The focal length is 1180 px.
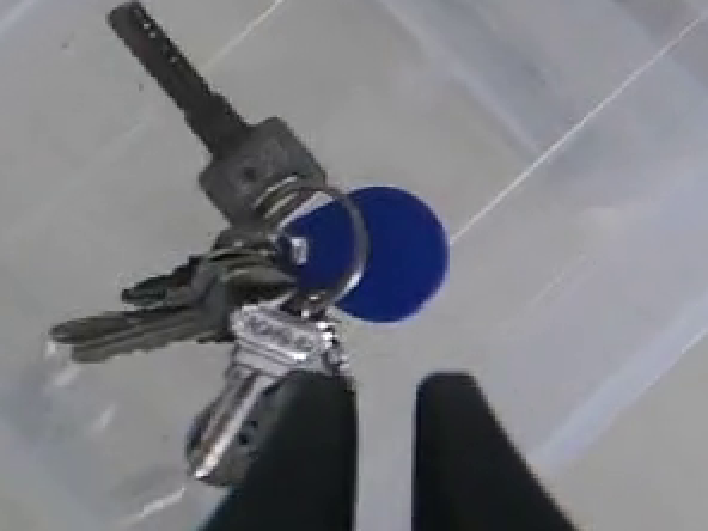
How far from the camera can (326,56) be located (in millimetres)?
411

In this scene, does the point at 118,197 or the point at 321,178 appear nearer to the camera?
the point at 321,178

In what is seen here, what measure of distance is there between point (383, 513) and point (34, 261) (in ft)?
0.461

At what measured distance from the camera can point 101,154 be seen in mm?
387

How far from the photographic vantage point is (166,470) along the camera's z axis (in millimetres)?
385

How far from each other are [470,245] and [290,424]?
12.55 inches

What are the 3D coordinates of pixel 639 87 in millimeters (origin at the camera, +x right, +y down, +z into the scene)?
(109, -68, 441)

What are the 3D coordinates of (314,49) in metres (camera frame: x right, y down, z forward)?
(-0.014, -0.076, 0.410)

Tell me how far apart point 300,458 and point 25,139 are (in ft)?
1.003

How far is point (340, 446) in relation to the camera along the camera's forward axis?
0.333 feet

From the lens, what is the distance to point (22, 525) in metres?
0.372

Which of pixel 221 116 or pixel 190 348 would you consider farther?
pixel 190 348

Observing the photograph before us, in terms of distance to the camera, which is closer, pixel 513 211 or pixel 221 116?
pixel 221 116

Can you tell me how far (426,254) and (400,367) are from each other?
0.144m

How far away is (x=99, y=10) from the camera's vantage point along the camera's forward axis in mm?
390

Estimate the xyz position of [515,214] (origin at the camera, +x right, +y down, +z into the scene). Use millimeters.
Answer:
(59, -19, 425)

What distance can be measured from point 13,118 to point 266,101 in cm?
8.2

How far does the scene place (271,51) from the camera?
1.330 feet

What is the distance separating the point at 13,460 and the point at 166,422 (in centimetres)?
4.6

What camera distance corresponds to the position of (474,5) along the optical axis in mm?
426

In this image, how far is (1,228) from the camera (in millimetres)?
377
